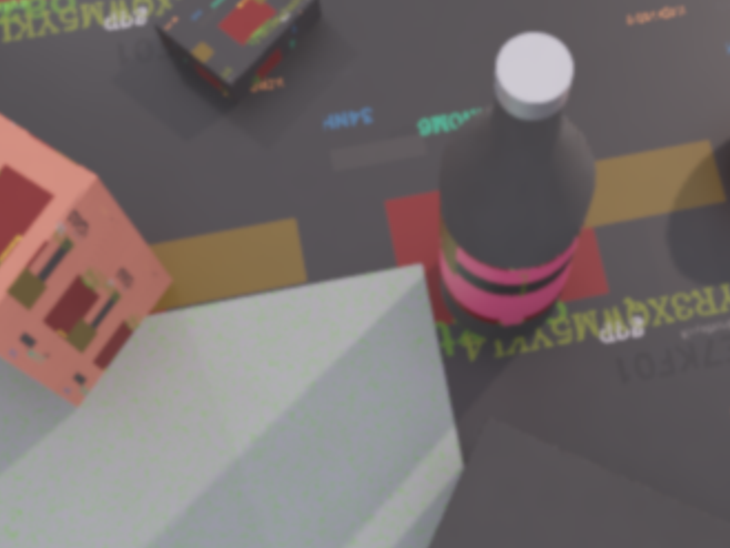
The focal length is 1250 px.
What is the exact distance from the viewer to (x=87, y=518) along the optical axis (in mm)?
754

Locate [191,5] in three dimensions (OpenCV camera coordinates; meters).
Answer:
(-0.109, -0.171, 0.815)

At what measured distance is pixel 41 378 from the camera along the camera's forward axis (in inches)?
27.55

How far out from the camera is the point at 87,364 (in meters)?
0.748

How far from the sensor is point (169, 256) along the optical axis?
0.798 metres

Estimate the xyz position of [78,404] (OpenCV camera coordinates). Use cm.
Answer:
(-17.1, 7.9, 77.1)

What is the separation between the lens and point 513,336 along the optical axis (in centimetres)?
76.1

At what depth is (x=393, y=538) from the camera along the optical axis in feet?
2.425

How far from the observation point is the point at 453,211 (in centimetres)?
59.7

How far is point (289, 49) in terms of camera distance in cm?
83.3

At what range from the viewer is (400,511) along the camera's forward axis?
2.439ft
